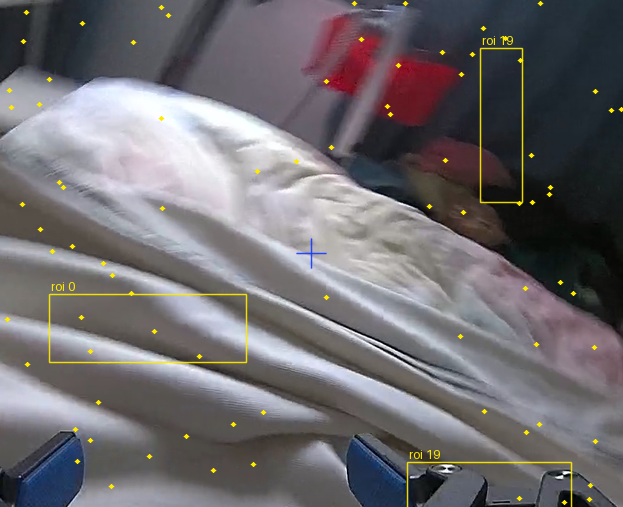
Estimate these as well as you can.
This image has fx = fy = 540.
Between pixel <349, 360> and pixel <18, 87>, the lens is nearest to pixel <349, 360>.
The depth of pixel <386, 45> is 117.8 cm.
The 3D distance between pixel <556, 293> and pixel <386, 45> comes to 74.1 cm.
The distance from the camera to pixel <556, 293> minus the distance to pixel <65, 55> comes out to -25.9 cm.
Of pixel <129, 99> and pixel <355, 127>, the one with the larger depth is pixel <355, 127>.
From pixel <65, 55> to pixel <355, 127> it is 101.7 cm.
